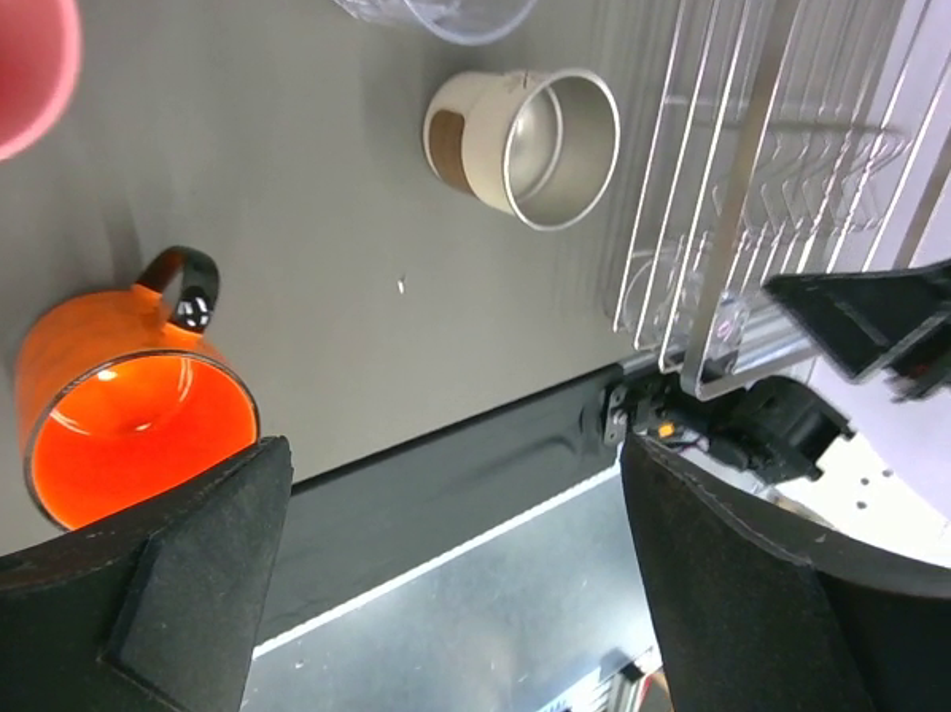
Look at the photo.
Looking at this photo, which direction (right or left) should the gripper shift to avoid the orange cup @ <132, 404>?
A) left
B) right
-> B
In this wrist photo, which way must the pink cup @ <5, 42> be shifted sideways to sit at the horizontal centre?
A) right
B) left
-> A
